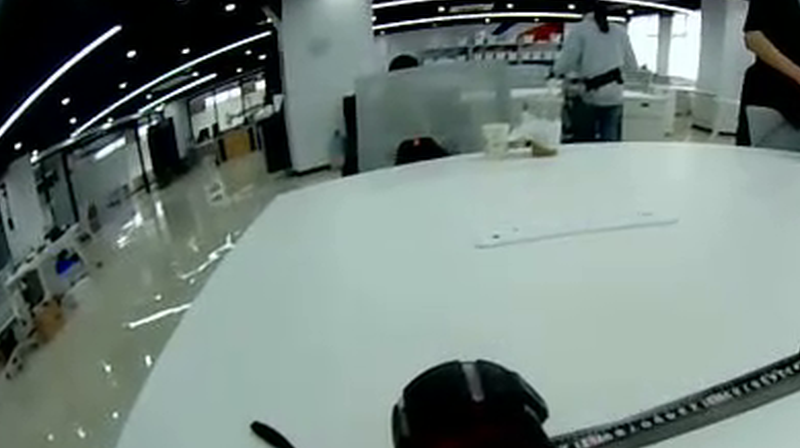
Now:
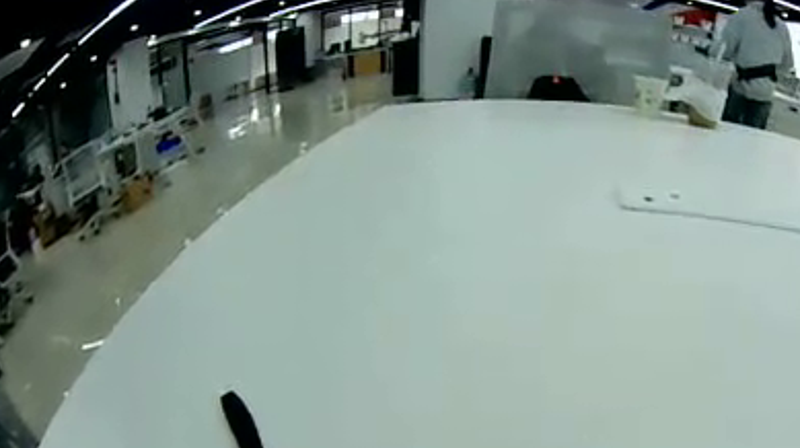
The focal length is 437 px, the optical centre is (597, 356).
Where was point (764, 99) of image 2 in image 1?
[614, 103]
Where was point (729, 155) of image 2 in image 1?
[568, 175]
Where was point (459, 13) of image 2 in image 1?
[319, 76]
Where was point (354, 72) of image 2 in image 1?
[226, 156]
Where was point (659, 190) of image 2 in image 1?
[506, 226]
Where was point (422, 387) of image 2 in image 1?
[377, 385]
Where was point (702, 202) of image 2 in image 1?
[540, 226]
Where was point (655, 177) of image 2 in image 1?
[505, 214]
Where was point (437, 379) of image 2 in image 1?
[384, 379]
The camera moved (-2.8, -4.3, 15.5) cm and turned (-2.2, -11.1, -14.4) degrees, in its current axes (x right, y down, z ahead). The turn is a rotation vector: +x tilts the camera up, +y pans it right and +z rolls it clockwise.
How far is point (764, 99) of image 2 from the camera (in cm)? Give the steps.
Match in image 1: (614, 103)
Lens distortion: too large to triangulate
Depth ≈ 236.3 cm
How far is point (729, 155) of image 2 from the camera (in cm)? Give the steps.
Match in image 1: (568, 175)
Lens distortion: too large to triangulate
Depth ≈ 64.9 cm
